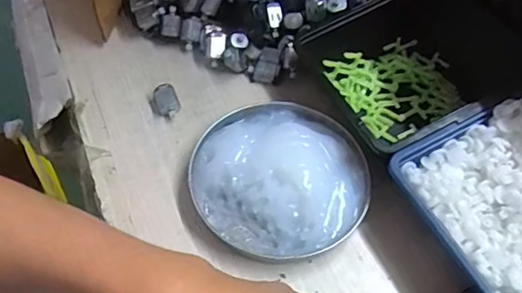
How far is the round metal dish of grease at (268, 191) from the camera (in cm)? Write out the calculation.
Endpoints: (187, 181), (371, 181)
Physical size ~ 15.3 cm
Size in the image = 371 - 187 = 184 px
Focal length ~ 510 px
Distance from the camera = focal length * physical size / size in the image = 510 * 15.3 / 184 = 42.4 cm
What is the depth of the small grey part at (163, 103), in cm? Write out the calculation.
Endpoints: (166, 82), (166, 117)
Physical size ~ 3.2 cm
Size in the image = 117 - 82 = 35 px
Distance from the camera = focal length * physical size / size in the image = 510 * 3.2 / 35 = 46.6 cm
